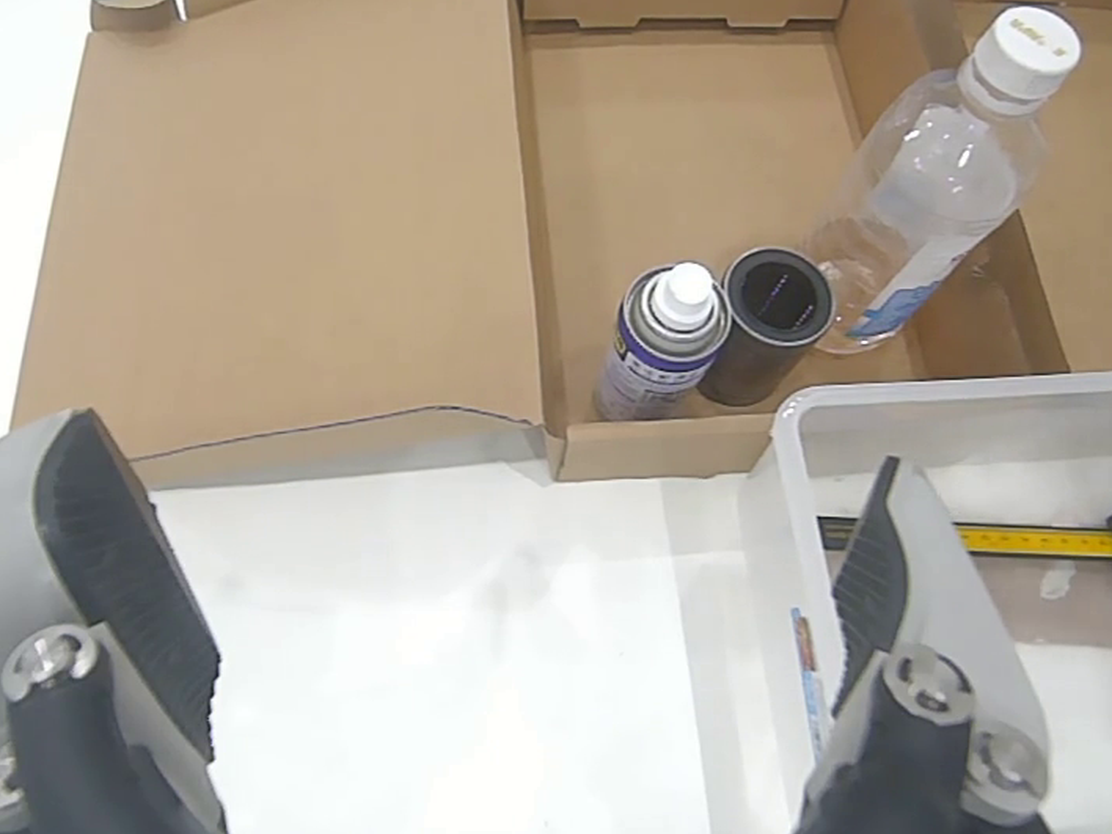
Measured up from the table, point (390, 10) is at five centimetres.
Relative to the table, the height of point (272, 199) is three centimetres.
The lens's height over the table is thirty-six centimetres.
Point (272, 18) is three centimetres above the table.
